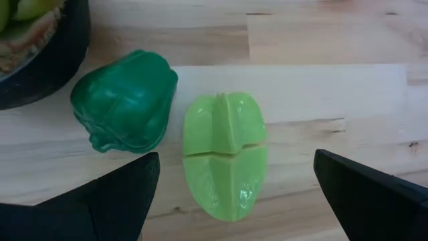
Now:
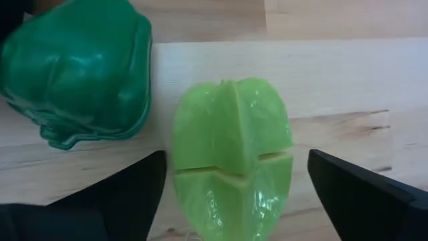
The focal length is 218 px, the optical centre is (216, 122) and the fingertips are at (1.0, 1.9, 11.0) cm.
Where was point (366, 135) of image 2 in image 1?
[328, 137]
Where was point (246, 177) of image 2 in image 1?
[233, 156]
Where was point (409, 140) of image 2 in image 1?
[362, 141]
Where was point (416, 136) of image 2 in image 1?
[366, 138]
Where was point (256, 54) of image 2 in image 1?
[243, 75]
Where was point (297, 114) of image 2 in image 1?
[274, 120]
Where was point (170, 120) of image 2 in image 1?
[182, 120]
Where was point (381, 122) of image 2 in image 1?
[339, 127]
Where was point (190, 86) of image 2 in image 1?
[195, 98]
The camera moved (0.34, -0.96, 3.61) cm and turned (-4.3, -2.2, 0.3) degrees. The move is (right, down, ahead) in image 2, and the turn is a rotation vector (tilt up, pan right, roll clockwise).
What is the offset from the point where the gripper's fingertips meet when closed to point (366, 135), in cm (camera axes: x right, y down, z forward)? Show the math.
In image 1: (328, 137)
Lens distortion: small
Without the rotation = (328, 137) rotated by (4.3, 2.2, -0.3) degrees = (339, 120)
Parallax in x = 339 − 366 = -27 px
Pixels from centre = 339 − 216 = 123 px
Depth = (focal length × move right − pixels from centre × move ahead) ÷ parallax = (218 × 0.34 − 123 × 3.61) ÷ (-27) = (74.12 − 444.03) ÷ (-27) = -369.91 ÷ (-27) = 13.7 cm
Right of the camera ≈ 9.6 cm
Down from the camera ≈ 0.8 cm
Offset = (right, down, depth) − fingertips = (9.6, 0.8, 13.7) − (1.0, 1.9, 11.0) = (8.6, -1.1, 2.7) cm
Between the fingers? no
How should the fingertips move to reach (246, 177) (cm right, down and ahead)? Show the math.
In image 1: (233, 156)
Lens distortion: small
Without the rotation = (233, 156) rotated by (4.3, 2.2, -0.3) degrees = (241, 139)
Parallax in y = 139 − 177 = -38 px
Pixels from centre = 139 − 122 = 17 px
Depth = (focal length × move down − pixels from centre × move ahead) ÷ parallax = (218 × (-0.96) − 17 × 3.61) ÷ (-38) = (-209.28 − 61.37) ÷ (-38) = -270.65 ÷ (-38) = 7.1 cm
Right of the camera = (x − centre x) × depth ÷ focal length = (246 − 216) × 7.1 ÷ 218 = 1.0 cm
Down from the camera = (y − centre y) × depth ÷ focal length = (177 − 122) × 7.1 ÷ 218 = 1.8 cm
Offset = (right, down, depth) − fingertips = (1.0, 1.8, 7.1) − (1.0, 1.9, 11.0) = (0.0, -0.1, -3.9) cm
Between the fingers? maybe
